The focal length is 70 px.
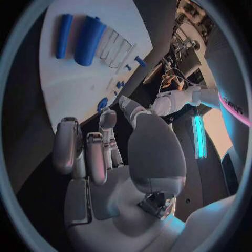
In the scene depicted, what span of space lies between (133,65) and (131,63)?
3.2cm

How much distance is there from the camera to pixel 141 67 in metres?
0.364

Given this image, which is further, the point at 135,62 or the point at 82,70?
the point at 135,62

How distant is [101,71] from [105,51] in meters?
0.058

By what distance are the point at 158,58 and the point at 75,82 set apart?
0.584m

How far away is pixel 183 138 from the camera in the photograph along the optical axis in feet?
6.290

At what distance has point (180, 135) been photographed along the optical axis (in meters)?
2.130

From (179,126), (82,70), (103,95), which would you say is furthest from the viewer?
(179,126)

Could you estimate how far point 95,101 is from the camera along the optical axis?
27.1 centimetres

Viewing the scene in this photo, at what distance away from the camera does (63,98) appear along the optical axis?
11.9 centimetres

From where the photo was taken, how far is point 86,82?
0.496 feet

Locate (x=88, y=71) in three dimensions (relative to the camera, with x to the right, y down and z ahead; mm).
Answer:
(-81, -100, 133)

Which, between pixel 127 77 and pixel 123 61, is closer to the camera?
pixel 123 61

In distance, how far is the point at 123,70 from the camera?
0.796 ft

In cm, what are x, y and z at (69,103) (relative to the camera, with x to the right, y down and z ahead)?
(-14.2, -4.6, 14.9)

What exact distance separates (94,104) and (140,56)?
25.9 centimetres

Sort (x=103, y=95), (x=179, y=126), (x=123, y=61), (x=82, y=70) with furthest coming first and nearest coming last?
(x=179, y=126)
(x=103, y=95)
(x=123, y=61)
(x=82, y=70)

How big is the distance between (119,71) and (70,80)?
0.578ft

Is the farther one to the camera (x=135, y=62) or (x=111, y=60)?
(x=135, y=62)

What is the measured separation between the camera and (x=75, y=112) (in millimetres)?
201

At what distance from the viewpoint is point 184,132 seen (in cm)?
201.1

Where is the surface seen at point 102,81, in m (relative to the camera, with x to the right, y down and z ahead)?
(-0.069, -0.115, 0.204)

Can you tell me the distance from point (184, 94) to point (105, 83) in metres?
0.444
